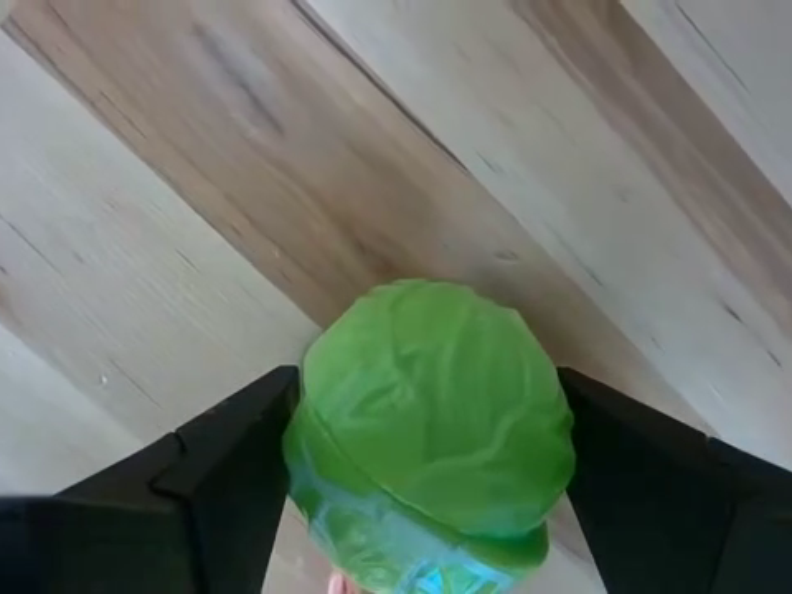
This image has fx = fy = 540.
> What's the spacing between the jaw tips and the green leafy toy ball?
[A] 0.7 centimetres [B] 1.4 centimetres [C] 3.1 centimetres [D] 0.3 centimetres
[C] 3.1 centimetres
